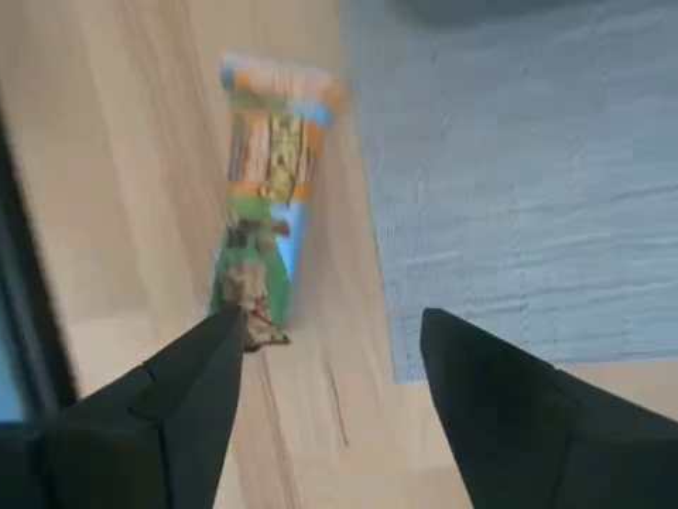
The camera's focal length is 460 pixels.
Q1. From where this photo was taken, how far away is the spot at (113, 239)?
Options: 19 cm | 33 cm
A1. 19 cm

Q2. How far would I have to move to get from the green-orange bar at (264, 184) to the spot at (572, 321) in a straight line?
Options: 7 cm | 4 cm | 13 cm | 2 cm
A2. 13 cm

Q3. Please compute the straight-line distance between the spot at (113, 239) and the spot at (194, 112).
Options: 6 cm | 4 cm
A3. 6 cm

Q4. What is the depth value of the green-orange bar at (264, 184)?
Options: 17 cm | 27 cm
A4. 17 cm

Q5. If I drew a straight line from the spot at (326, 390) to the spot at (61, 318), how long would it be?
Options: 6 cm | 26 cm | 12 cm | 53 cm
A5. 12 cm

